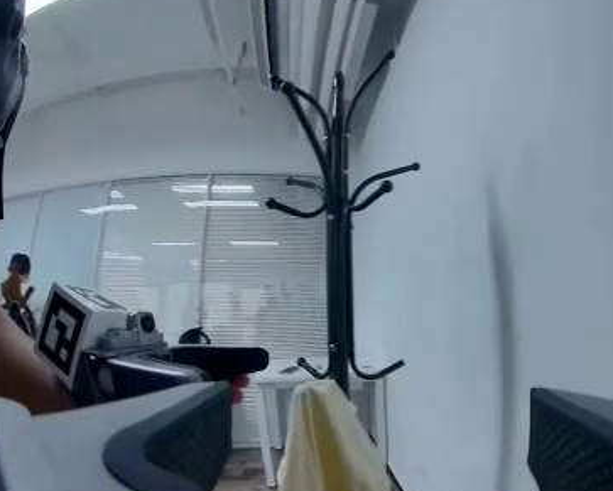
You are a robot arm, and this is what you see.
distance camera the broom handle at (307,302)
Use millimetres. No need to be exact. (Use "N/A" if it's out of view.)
N/A

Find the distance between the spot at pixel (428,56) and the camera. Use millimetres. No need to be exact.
881

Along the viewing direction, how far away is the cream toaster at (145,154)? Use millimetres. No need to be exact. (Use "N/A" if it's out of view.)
N/A

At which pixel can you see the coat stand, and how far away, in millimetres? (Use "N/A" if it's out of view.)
(335,228), 502 mm

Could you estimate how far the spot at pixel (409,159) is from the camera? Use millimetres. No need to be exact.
1118

